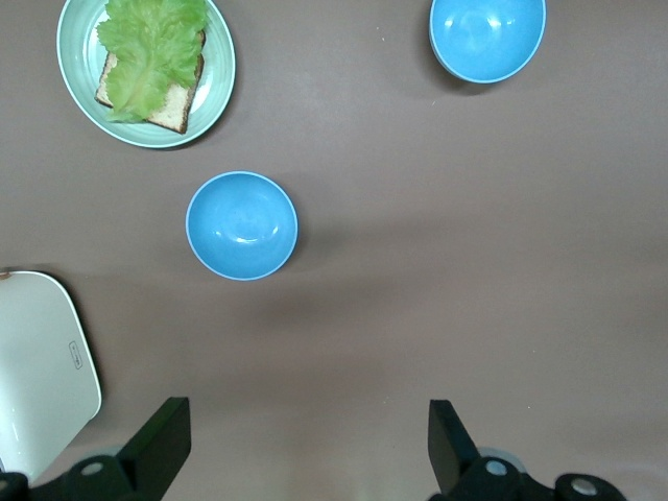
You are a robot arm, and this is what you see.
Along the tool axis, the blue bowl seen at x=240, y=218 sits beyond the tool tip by 362 mm.
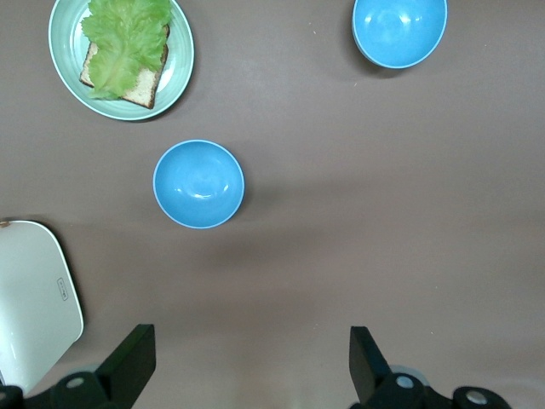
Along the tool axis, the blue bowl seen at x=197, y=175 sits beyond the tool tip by 361 mm.
